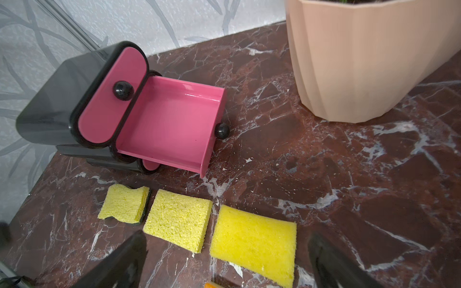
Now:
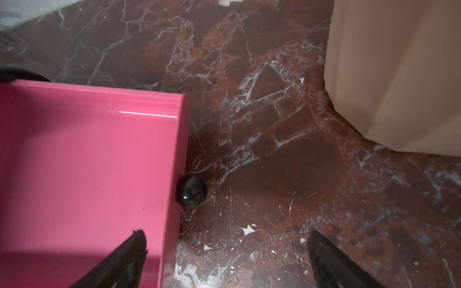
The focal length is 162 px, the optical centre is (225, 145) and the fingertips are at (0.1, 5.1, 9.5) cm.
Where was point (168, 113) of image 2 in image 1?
[216, 99]
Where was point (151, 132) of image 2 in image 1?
[205, 107]
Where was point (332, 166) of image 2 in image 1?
[297, 130]
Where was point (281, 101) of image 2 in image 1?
[275, 100]
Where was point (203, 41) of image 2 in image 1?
[237, 71]
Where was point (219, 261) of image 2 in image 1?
[230, 175]
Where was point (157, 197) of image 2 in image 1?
[203, 136]
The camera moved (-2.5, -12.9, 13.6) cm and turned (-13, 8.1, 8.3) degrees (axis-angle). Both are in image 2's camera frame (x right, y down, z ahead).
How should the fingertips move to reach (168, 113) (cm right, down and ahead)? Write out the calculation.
In image 1: (216, 99)
Lens distortion: small, but non-square pixels can throw off triangulation
Estimated depth ≈ 18.2 cm
Right of the camera ≈ -6.4 cm
Down from the camera ≈ -3.3 cm
From the fingertips = (right, down, depth) - fingertips = (-6.4, -3.3, 18.2) - (0.1, 5.1, 9.5) = (-6.5, -8.4, 8.7) cm
Between the fingers? no
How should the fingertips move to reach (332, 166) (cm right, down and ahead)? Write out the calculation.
In image 1: (297, 130)
Lens distortion: small
Without the rotation = (297, 130) rotated by (13, -8.1, -8.3) degrees = (269, 84)
Disparity in y = 84 - 166 = -82 px
Pixels from centre = 84 - 145 = -61 px
Depth = (focal length * move down - pixels from centre * move ahead) / disparity = (162 * (-12.9) - (-61) * 13.6) / (-82) = (-2089.8 - (-829.6)) / (-82) = -1260.2 / (-82) = 15.4 cm
Right of the camera = (x - centre x) * depth / focal length = (332 - 225) * 15.4 / 162 = 10.2 cm
Down from the camera = (y - centre y) * depth / focal length = (166 - 145) * 15.4 / 162 = 2.0 cm
From the fingertips = (right, down, depth) - fingertips = (10.2, 2.0, 15.4) - (0.1, 5.1, 9.5) = (10.1, -3.1, 5.9) cm
Between the fingers? no
